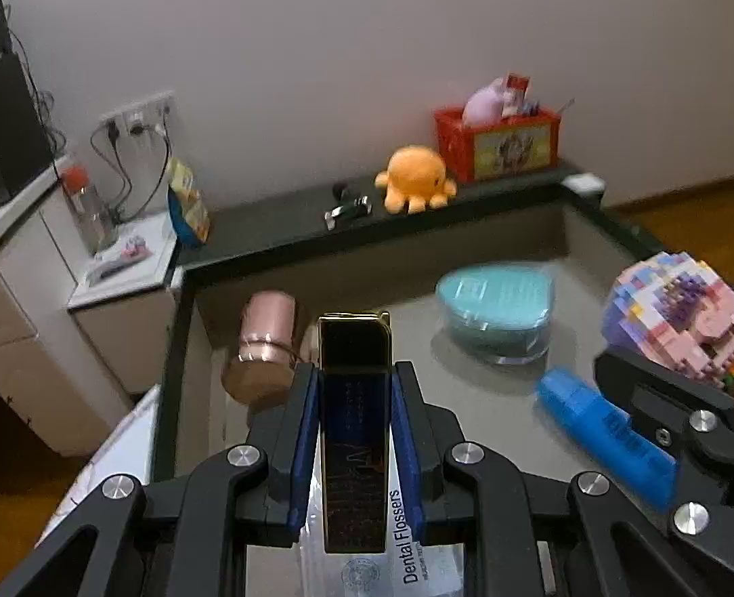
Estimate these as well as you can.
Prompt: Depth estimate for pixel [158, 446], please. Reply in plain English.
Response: Pixel [158, 446] is at a depth of 156 millimeters.

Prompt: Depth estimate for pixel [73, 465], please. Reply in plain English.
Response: Pixel [73, 465] is at a depth of 973 millimeters.

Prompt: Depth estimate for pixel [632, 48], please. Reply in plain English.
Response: Pixel [632, 48] is at a depth of 1127 millimeters.

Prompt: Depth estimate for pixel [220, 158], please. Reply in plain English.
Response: Pixel [220, 158] is at a depth of 1113 millimeters.

